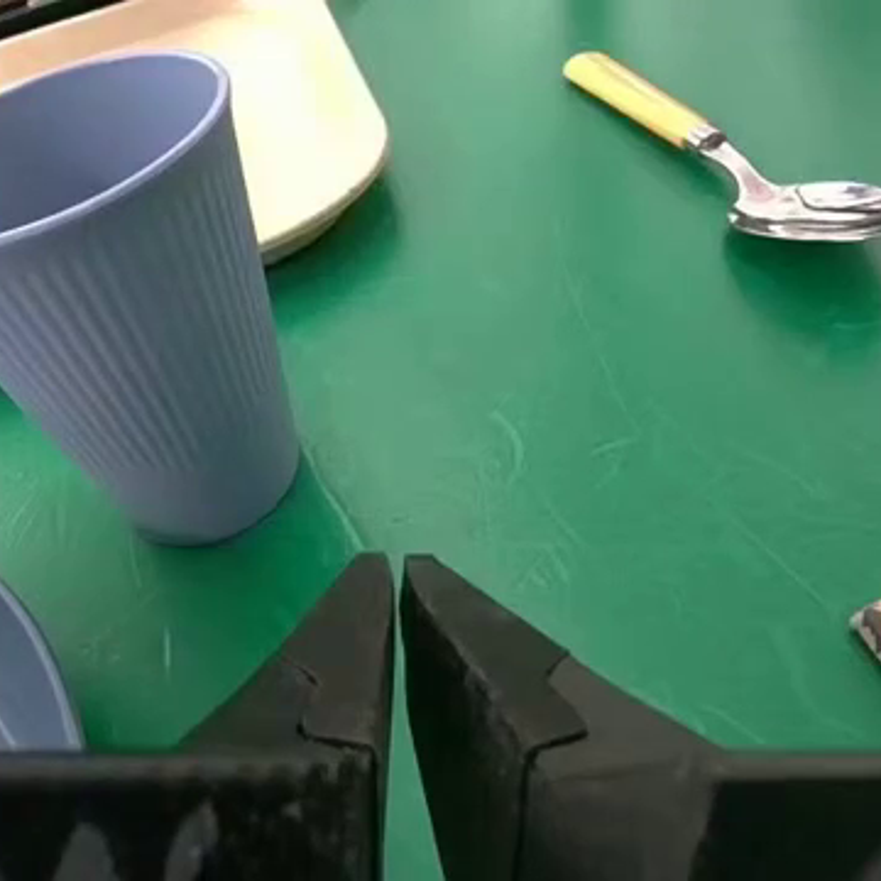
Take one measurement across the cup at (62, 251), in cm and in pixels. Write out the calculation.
Physical size ≈ 10.2 cm
Edges: (30, 82), (108, 493)
Size in the image = √((108 − 30)² + (493 − 82)²) = 418 px
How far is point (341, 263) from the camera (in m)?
0.290
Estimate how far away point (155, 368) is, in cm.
17.0
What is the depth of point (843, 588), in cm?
16.6
